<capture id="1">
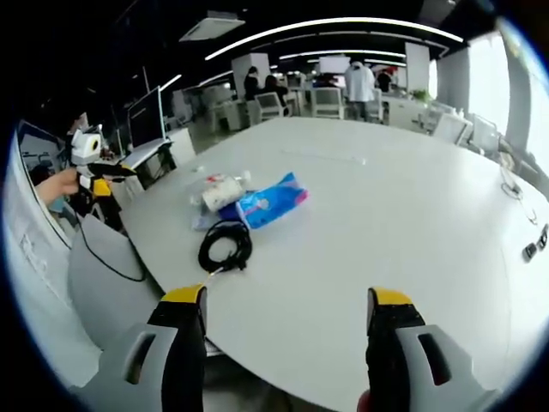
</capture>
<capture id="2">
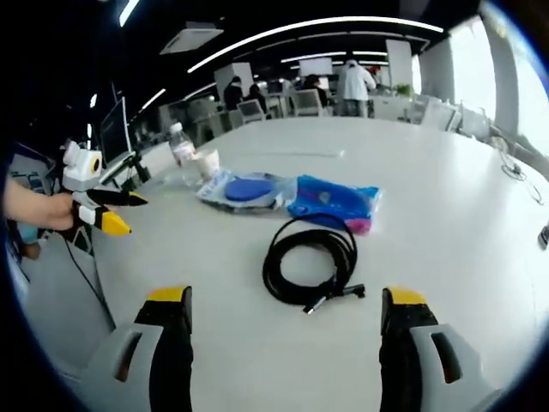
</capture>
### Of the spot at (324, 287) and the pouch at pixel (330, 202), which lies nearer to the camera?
The spot at (324, 287), by the look of it.

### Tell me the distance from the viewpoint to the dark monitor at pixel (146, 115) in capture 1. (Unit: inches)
21.5 inches, roughly.

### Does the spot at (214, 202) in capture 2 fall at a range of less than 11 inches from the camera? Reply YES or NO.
NO

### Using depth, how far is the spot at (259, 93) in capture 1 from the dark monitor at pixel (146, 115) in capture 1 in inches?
roughly 113.9 inches

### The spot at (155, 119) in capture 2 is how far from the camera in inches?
The camera is 132.4 inches from the spot at (155, 119) in capture 2.

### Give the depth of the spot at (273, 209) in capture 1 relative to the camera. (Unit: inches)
About 13.6 inches from the camera.

